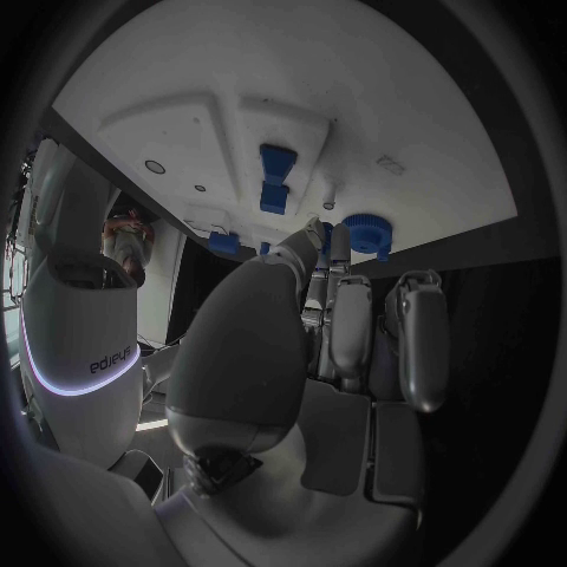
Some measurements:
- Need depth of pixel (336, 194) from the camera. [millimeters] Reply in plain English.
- Measured from the camera, pixel (336, 194) is 129 mm away.
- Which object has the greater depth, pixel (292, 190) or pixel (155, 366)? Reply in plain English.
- Measured from the camera, the farther of pixel (292, 190) and pixel (155, 366) is pixel (155, 366).
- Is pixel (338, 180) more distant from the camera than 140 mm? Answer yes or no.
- No
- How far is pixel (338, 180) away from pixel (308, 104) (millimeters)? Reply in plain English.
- Measured point to point, pixel (338, 180) and pixel (308, 104) are 58 mm apart.
